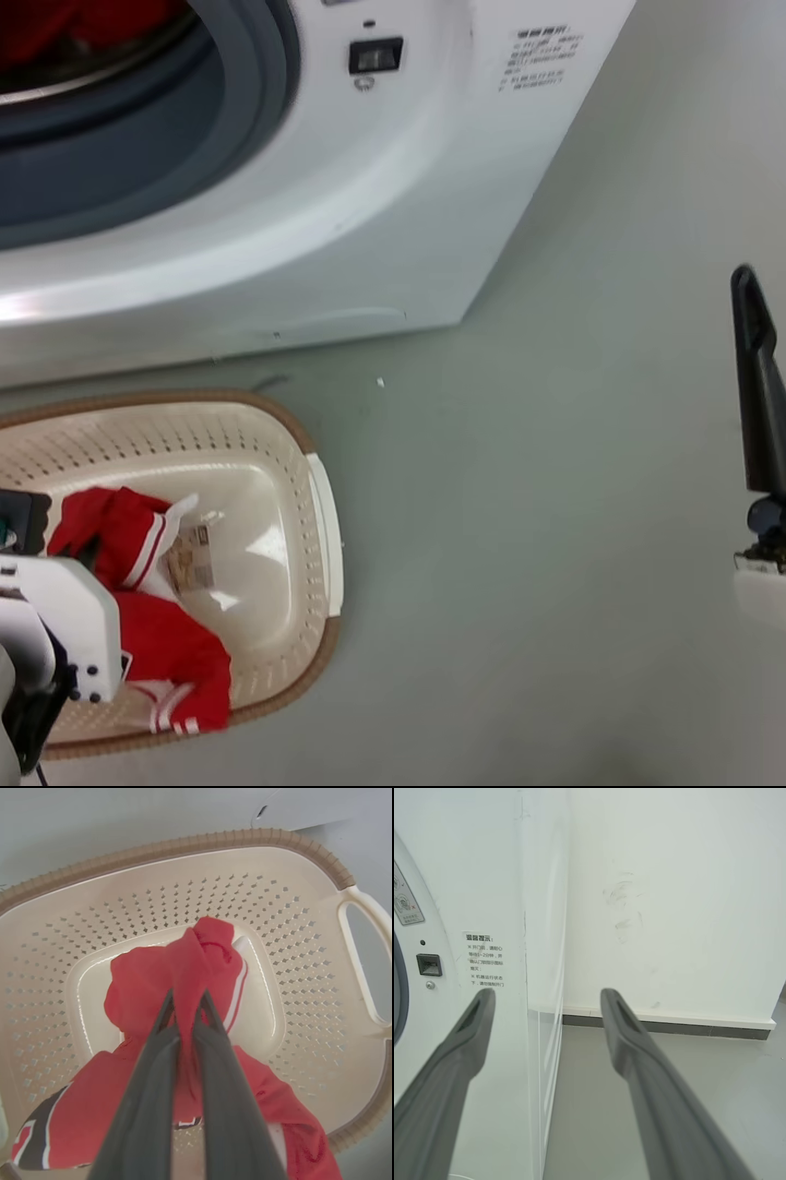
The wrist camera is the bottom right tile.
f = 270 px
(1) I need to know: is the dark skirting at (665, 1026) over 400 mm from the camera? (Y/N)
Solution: Y
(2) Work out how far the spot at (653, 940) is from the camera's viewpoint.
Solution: 846 mm
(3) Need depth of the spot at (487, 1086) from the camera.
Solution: 286 mm
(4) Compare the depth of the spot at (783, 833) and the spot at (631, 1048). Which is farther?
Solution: The spot at (783, 833)
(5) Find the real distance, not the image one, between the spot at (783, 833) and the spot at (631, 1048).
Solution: 880 mm
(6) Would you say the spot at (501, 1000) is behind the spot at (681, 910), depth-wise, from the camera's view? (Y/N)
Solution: N
